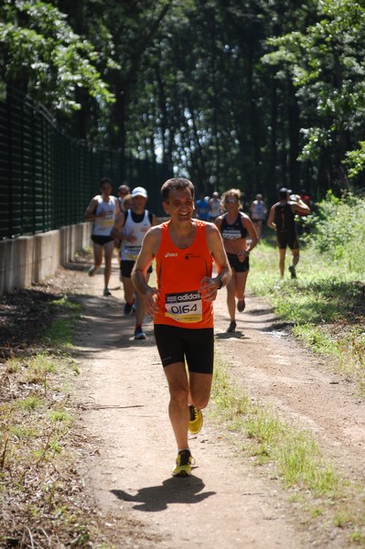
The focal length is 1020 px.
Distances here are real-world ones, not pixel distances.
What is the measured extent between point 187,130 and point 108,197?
6003 centimetres

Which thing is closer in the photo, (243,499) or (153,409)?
(243,499)

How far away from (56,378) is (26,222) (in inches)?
368

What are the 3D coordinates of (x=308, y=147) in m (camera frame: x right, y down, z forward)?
(2.32, -2.33, 18.73)

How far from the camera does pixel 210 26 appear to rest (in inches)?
2371

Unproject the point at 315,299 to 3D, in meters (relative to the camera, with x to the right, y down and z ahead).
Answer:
(2.11, 0.40, 16.20)

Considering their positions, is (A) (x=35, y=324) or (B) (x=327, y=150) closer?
(A) (x=35, y=324)

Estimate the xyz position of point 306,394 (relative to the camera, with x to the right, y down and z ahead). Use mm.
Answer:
(1141, 1103, 9359)

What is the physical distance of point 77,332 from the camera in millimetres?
13570

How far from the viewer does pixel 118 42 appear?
38750mm

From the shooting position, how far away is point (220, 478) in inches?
255

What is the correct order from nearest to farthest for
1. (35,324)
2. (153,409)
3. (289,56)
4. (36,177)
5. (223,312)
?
(153,409)
(35,324)
(223,312)
(36,177)
(289,56)

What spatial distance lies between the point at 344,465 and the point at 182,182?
6.92 ft

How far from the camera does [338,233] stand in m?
24.3

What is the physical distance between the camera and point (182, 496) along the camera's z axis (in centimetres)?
614

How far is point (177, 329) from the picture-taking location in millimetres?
6562

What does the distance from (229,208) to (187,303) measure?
22.9 ft

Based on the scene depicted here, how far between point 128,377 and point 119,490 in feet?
13.0

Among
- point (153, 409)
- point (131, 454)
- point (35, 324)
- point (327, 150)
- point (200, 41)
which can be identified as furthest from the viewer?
point (200, 41)

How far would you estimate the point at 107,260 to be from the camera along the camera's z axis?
17.6m

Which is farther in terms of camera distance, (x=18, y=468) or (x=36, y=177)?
(x=36, y=177)

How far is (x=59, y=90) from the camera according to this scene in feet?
64.2

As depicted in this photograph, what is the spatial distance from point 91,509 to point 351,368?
17.0 ft
